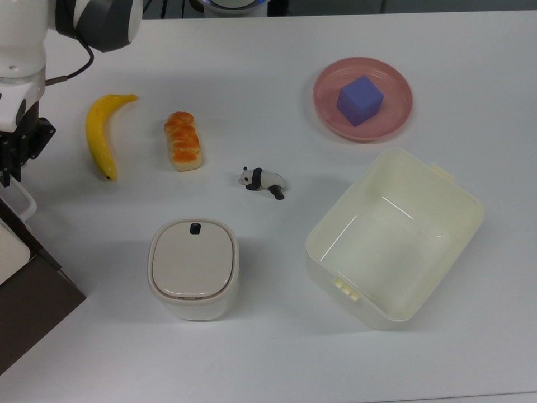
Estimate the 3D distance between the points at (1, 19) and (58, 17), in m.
0.091
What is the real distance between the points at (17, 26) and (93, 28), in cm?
9.5
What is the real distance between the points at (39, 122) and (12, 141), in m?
0.045
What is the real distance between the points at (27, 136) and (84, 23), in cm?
19.2
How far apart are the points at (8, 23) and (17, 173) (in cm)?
29.0
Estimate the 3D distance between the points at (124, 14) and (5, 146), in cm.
24.8
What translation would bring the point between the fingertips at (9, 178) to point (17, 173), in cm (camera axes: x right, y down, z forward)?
1.8, -0.7, -1.2
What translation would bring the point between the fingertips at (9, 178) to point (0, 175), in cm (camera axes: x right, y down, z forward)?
0.3, -0.4, -3.0
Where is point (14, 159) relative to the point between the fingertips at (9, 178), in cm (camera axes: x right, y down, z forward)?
2.2, -2.7, -2.5
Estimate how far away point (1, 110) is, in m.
0.564
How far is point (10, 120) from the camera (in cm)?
56.5
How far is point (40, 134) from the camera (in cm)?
72.0
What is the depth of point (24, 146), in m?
0.703
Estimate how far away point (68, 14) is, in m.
0.590
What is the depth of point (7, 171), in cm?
72.4
